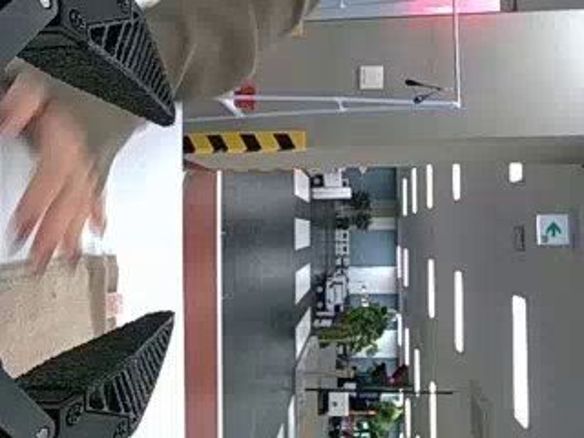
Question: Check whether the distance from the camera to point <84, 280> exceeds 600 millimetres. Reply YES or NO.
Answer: NO.

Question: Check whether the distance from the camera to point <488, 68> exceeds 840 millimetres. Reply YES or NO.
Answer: YES.

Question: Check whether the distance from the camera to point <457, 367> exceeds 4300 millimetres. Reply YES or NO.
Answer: YES.

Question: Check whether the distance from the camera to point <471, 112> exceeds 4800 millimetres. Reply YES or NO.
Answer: NO.

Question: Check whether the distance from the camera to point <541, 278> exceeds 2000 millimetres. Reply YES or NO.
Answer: YES.

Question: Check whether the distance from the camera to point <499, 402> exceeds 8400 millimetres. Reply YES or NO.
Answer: NO.

